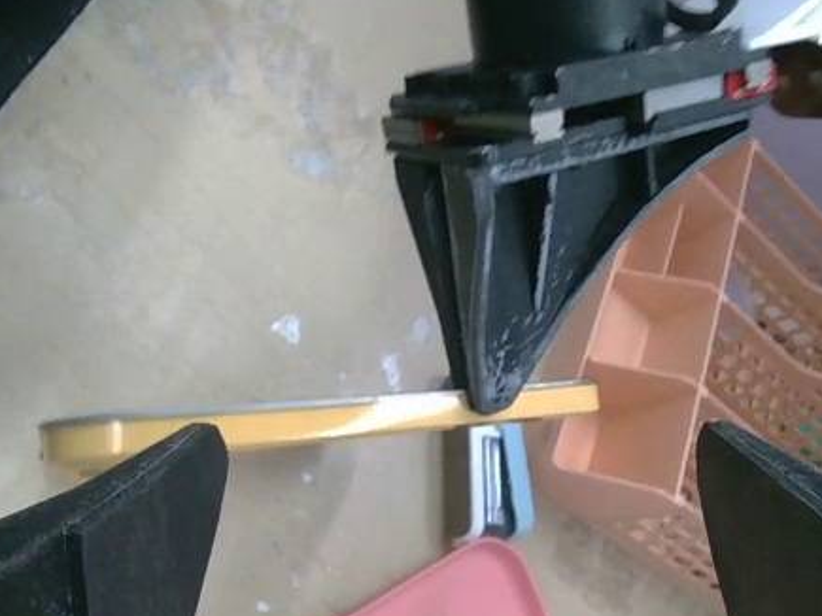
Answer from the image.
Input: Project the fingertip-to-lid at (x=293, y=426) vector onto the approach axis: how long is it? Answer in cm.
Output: roughly 5.0 cm
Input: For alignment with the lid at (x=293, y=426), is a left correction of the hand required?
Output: yes
